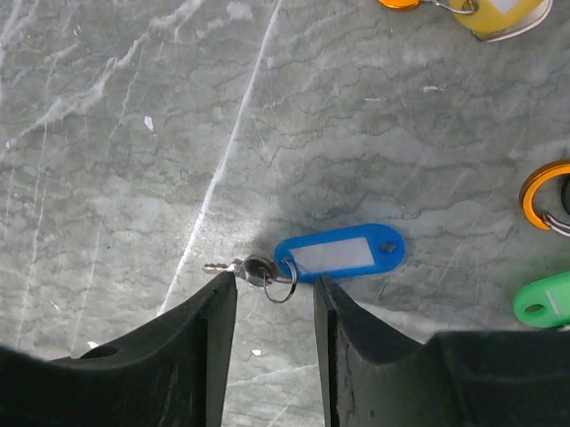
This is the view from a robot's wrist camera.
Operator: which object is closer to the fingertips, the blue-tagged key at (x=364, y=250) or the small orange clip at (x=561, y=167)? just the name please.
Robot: The blue-tagged key.
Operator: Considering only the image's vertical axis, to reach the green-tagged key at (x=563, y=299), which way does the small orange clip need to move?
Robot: Down.
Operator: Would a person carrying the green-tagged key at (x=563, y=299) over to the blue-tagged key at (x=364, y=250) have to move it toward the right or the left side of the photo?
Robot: Left.
